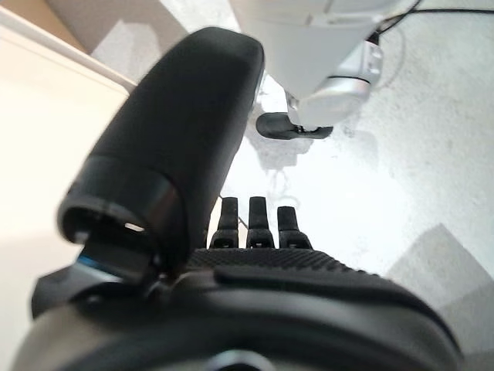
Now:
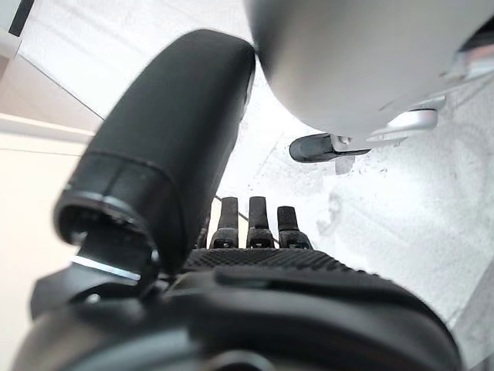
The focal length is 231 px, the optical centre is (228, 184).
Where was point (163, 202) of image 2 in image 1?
on the gripper
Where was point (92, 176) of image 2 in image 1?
on the gripper
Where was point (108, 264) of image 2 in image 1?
moved
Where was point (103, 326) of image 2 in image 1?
on the gripper
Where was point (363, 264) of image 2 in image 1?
hidden
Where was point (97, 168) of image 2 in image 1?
on the gripper
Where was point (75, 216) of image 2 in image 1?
on the gripper
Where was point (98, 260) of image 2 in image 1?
moved
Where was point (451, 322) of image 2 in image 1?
hidden
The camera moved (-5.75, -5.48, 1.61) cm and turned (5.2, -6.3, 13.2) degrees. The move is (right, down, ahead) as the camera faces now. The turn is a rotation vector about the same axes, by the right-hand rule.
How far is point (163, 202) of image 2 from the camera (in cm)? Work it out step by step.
Match in image 1: it moves with the camera, so can't triangulate
Estimated depth ≈ 4.9 cm
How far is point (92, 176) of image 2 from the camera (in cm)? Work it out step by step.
Match in image 1: it moves with the camera, so can't triangulate
Estimated depth ≈ 4.8 cm
